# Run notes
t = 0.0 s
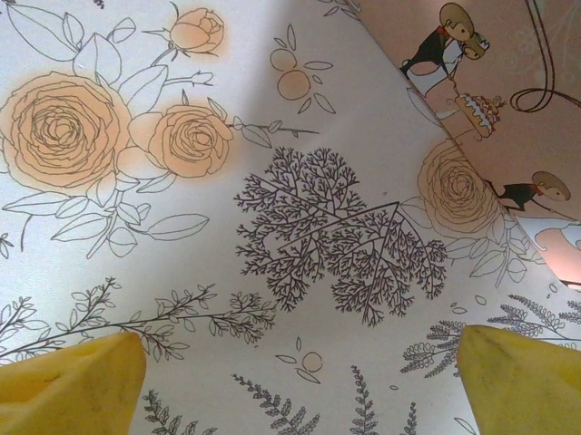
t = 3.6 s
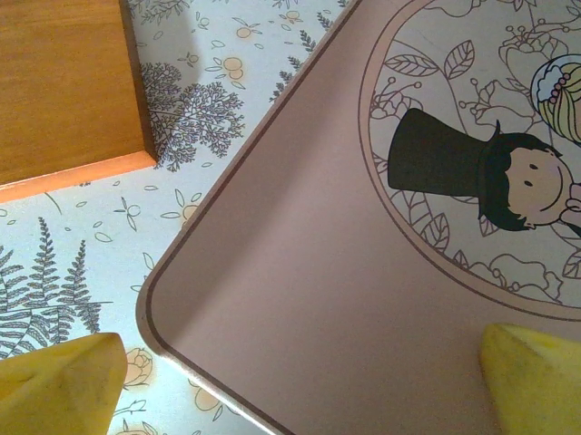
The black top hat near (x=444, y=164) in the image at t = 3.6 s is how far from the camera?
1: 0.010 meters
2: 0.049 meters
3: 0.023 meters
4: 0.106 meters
4: 0.106 meters
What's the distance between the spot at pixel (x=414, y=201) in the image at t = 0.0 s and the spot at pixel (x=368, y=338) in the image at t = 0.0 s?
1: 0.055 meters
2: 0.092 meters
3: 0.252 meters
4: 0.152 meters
1: 0.055 meters
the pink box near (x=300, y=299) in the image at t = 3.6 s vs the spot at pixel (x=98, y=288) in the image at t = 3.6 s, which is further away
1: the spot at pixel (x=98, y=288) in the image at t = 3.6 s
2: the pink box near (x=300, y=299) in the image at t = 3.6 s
1: the spot at pixel (x=98, y=288) in the image at t = 3.6 s
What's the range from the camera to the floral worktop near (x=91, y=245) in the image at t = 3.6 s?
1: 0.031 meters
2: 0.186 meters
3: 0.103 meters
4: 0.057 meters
2: 0.186 meters
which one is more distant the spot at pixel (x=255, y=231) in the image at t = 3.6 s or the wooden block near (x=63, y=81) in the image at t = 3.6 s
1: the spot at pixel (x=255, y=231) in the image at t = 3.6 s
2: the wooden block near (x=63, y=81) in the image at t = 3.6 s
2: the wooden block near (x=63, y=81) in the image at t = 3.6 s
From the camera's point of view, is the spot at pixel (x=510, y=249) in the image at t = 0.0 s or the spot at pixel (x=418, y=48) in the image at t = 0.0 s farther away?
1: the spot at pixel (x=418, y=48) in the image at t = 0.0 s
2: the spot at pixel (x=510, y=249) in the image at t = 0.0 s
2: the spot at pixel (x=510, y=249) in the image at t = 0.0 s
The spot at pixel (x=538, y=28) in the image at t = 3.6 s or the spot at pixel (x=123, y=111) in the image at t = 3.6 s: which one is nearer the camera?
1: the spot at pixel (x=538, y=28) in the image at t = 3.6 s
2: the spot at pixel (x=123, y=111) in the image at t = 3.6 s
1: the spot at pixel (x=538, y=28) in the image at t = 3.6 s
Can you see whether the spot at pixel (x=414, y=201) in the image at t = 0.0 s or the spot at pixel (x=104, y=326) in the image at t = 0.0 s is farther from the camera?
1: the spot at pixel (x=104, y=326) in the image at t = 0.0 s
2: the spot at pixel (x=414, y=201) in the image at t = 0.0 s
2: the spot at pixel (x=414, y=201) in the image at t = 0.0 s
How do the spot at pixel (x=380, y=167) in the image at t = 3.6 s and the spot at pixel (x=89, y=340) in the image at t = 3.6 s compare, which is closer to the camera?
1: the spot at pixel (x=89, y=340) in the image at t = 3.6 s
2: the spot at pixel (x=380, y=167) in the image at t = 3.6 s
1: the spot at pixel (x=89, y=340) in the image at t = 3.6 s
